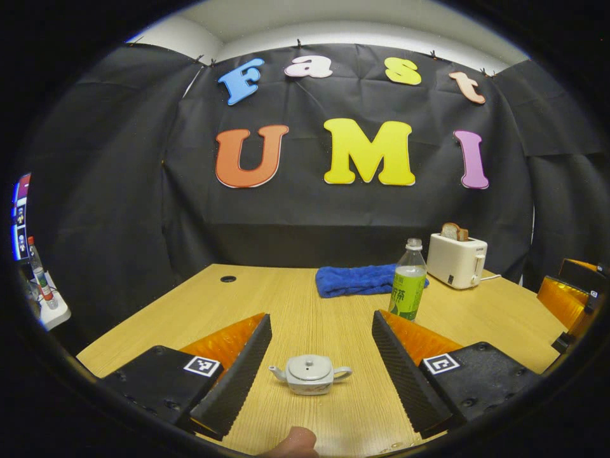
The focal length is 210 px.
Q: So how far away from us is point <340, 248> in this picture? A rough figure will do. Tell me briefly.
A: About 691 mm.
Q: Along the viewing direction, how far away is point <248, 201>? A rough figure will do. Tell me briefly.
A: 710 mm.
Q: depth of point <332, 224>
A rough figure will do. Answer in a sentence.
A: Its depth is about 684 mm.
Q: Next, the distance between point <332, 224> and point <248, 201>. A rough figure will do. Tell me briefly.
A: 314 mm or so.
Q: What's the distance from my viewpoint to point <236, 268>? A rough figure will do. Tell me briefly.
A: Somewhere near 706 mm.
Q: What distance separates point <160, 290> from the camera? A rough figure will do. Answer in a sentence.
A: That's 668 mm.
